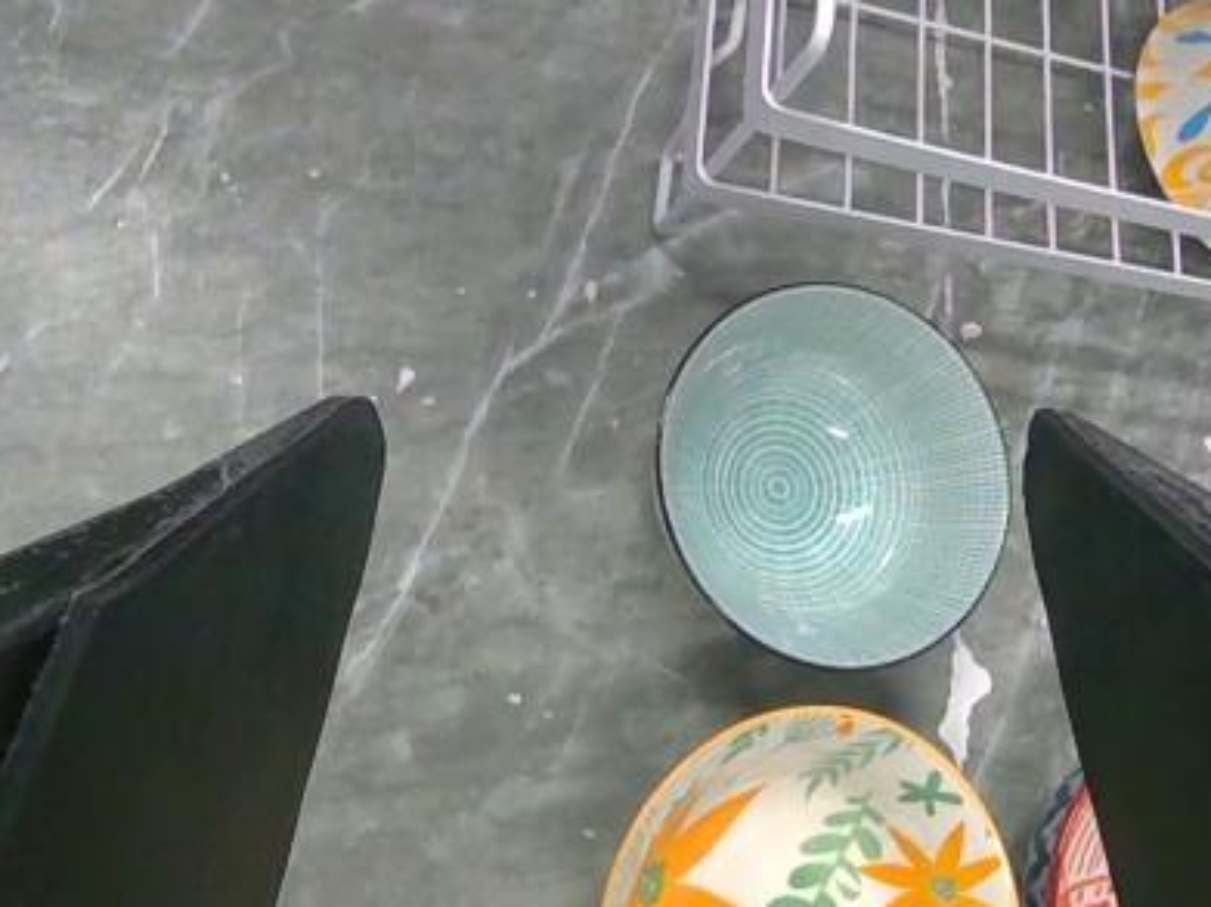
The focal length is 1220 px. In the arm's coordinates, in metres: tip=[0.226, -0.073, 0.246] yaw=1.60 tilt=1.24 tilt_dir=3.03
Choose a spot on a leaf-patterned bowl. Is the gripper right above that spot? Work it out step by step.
Leaf-patterned bowl: pixel (813, 868)
Spot straight below the gripper: (427, 596)
Gap right in the image ≈ 0.119 m
Gap up in the image ≈ -0.077 m
Image right, in the arm's axes = (cos(yaw), sin(yaw)) = (cos(1.60), sin(1.60)) = (-0.029, 1.000)
Image up, in the arm's axes = (-sin(yaw), cos(yaw)) = (-1.000, -0.029)
Move = gap right * image right + gap up * image up = 0.119 * (-0.029, 1.000) + (-0.077) * (-1.000, -0.029) = (0.074, 0.121) m
Target = tip + move = (0.226, -0.073) + (0.074, 0.121) = (0.300, 0.048) m
Distance to move = sqrt(0.074^2 + 0.121^2) = 0.142 m
Lined up (within 0.02 m)? 0.142 >= 0.02, so no
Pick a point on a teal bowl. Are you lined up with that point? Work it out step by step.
Teal bowl: pixel (831, 459)
Spot straight below the gripper: (427, 596)
Gap right in the image ≈ 0.119 m
Gap up in the image ≈ 0.045 m
Image right, in the arm's axes = (cos(yaw), sin(yaw)) = (cos(1.60), sin(1.60)) = (-0.029, 1.000)
Image up, in the arm's axes = (-sin(yaw), cos(yaw)) = (-1.000, -0.029)
Move = gap right * image right + gap up * image up = 0.119 * (-0.029, 1.000) + 0.045 * (-1.000, -0.029) = (-0.048, 0.118) m
Target = tip + move = (0.226, -0.073) + (-0.048, 0.118) = (0.178, 0.045) m
Distance to move = sqrt((-0.048)^2 + 0.118^2) = 0.127 m
Lined up (within 0.02 m)? 0.127 >= 0.02, so no
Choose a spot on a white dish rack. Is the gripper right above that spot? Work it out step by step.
White dish rack: pixel (909, 69)
Spot straight below the gripper: (427, 596)
Gap right in the image ≈ 0.170 m
Gap up in the image ≈ 0.208 m
Image right, in the arm's axes = (cos(yaw), sin(yaw)) = (cos(1.60), sin(1.60)) = (-0.029, 1.000)
Image up, in the arm's axes = (-sin(yaw), cos(yaw)) = (-1.000, -0.029)
Move = gap right * image right + gap up * image up = 0.170 * (-0.029, 1.000) + 0.208 * (-1.000, -0.029) = (-0.213, 0.164) m
Target = tip + move = (0.226, -0.073) + (-0.213, 0.164) = (0.013, 0.091) m
Distance to move = sqrt((-0.213)^2 + 0.164^2) = 0.269 m
Lined up (within 0.02 m)? 0.269 >= 0.02, so no
